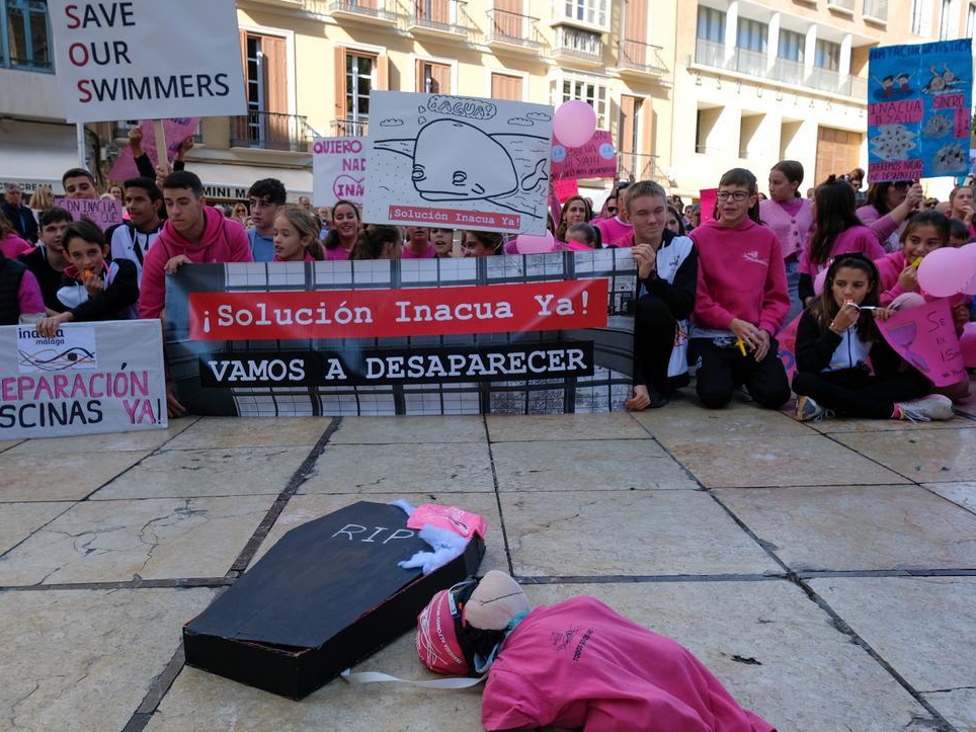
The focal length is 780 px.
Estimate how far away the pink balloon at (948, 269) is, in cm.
455.5
